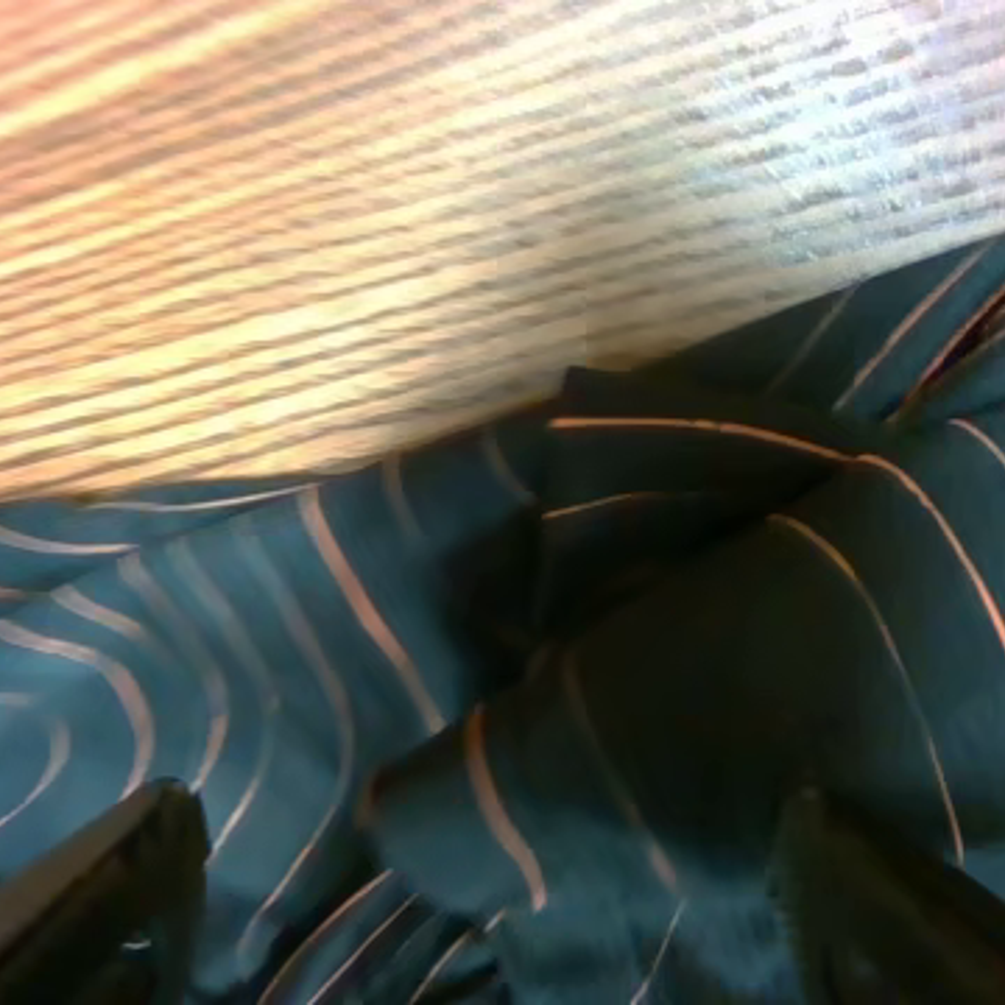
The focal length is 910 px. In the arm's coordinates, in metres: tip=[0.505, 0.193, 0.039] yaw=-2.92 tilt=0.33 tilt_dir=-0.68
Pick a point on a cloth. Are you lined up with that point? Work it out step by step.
Cloth: at (928, 556)
Where the gripper would land: (492, 817)
Error right in the image ≈ 0.044 m
Error up in the image ≈ 0.028 m
Image right, in the arm's axes = (cos(yaw), sin(yaw)) = (cos(-2.92), sin(-2.92)) = (-0.976, -0.220)
Image up, in the arm's axes = (-sin(yaw), cos(yaw)) = (0.220, -0.976)
Move = error right × image right + error up × image up = 0.044 × (-0.976, -0.220) + 0.028 × (0.220, -0.976) = (-0.037, -0.037) m
Target = tip + move = (0.505, 0.193) + (-0.037, -0.037) = (0.468, 0.156) m
Distance to move = √((-0.037)² + (-0.037)²) = 0.052 m
Lined up (within 0.02 m)? 0.052 ≥ 0.02, so no
